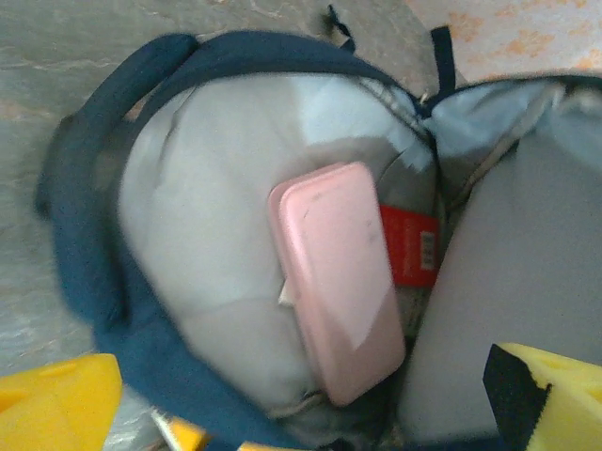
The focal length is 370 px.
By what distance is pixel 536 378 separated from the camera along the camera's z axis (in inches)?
2.96

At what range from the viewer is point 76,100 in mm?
236

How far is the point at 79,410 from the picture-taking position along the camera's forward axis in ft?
0.25

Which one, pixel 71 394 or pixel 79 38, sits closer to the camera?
pixel 71 394

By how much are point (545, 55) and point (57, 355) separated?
645mm

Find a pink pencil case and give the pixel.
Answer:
[334, 291]

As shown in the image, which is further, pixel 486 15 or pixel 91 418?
pixel 486 15

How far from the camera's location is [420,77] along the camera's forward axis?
0.50m

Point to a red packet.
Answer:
(409, 246)

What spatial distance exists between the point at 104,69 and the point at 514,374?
0.28 metres

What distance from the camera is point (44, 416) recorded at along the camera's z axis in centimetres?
6.7

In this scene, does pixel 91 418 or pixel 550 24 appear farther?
pixel 550 24

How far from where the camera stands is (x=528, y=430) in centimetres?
7.8

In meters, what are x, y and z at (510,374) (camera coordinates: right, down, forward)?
(0.049, 0.034, 0.084)

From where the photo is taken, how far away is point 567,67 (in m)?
0.51

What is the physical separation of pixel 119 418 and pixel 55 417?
24.4 cm

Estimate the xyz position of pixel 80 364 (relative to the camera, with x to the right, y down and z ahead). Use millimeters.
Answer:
(-48, 31, 81)

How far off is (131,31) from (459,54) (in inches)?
18.49

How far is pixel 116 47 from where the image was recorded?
24.8 cm
